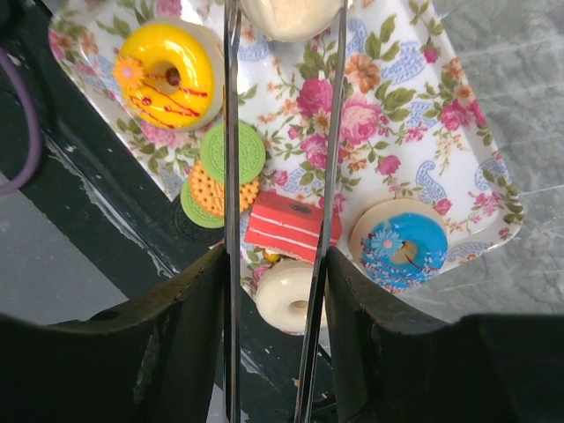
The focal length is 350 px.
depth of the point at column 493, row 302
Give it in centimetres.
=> ~29.6 cm
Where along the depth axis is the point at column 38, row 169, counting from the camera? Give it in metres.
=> ~0.271 m
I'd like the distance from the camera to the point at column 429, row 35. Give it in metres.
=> ~0.213 m
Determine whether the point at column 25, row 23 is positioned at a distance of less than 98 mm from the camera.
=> no
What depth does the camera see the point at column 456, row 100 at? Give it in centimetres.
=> ~22.6 cm
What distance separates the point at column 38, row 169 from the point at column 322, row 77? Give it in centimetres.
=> ~23.1 cm
